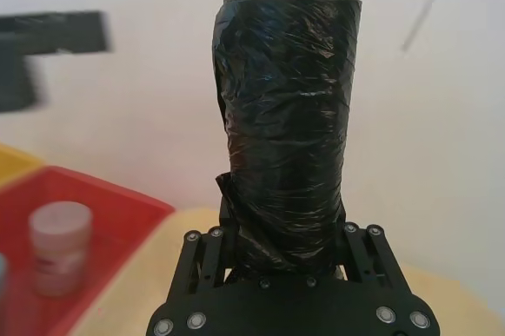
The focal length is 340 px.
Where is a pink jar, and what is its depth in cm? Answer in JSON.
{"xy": [61, 223], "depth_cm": 31.9}
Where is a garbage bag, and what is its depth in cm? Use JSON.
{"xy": [285, 49], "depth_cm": 10.0}
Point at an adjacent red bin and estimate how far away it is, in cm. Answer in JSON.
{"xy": [127, 214], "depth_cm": 40.9}
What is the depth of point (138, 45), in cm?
44.3
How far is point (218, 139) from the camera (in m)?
0.46
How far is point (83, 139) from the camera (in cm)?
49.6
